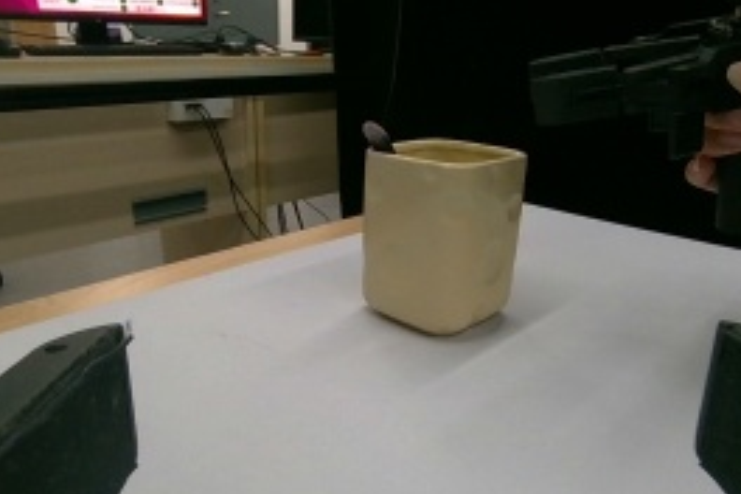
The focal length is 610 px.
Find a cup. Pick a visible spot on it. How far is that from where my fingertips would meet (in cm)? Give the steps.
Where the fingertips would meet: at (401, 351), depth ≈ 11.4 cm
Cup: at (444, 186), depth ≈ 34.3 cm
Ahead = object depth - fingertip depth = 34.3 - 11.4 = 22.9 cm
Right of the fingertips ≈ 4.4 cm
Down from the fingertips ≈ -7.8 cm
Total distance = sqrt(ahead^2 + right^2 + down^2) = sqrt(22.9^2 + 4.4^2 + (-7.8)^2) = 24.6 cm
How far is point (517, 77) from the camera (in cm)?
109.1
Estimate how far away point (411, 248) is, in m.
0.370
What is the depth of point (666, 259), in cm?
53.2
